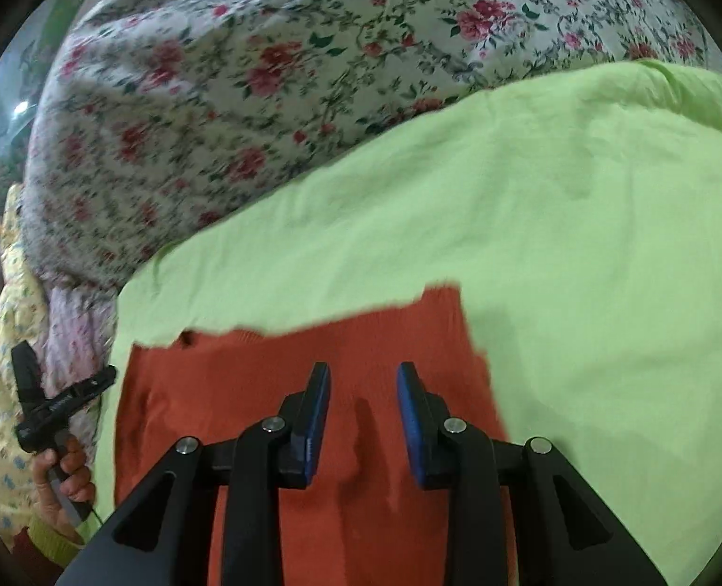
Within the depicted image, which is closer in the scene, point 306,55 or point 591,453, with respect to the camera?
point 591,453

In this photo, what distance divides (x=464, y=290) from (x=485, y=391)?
6.8cm

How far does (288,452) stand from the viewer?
7.1 centimetres

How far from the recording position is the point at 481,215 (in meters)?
0.18

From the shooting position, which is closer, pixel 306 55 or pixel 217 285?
pixel 306 55

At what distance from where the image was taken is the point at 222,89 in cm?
17.8

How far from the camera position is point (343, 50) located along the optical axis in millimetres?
163

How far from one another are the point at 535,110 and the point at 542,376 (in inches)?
7.52

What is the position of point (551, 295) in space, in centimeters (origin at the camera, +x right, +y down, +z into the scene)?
(11.1, 0.1, 14.4)

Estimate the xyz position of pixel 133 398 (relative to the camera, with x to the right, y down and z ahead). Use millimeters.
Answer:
(-305, 139, 282)

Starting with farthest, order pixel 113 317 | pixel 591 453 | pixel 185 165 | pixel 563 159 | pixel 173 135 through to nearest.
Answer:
1. pixel 113 317
2. pixel 185 165
3. pixel 173 135
4. pixel 563 159
5. pixel 591 453

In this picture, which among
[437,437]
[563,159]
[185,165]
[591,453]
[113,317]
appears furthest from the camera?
[113,317]

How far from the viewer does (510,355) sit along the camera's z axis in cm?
14.4

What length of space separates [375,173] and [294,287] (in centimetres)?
11.7

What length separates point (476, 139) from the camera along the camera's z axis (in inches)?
7.29

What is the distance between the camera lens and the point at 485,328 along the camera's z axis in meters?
0.16

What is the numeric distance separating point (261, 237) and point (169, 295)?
7.21 inches

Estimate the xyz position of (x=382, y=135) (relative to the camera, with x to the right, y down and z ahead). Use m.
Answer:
(0.018, -0.137, 0.226)

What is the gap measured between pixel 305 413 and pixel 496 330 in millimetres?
119

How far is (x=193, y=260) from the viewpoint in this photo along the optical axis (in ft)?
1.04

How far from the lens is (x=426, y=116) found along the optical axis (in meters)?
0.21

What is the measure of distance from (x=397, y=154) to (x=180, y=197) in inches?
9.84

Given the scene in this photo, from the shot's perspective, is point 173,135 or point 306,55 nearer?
point 306,55
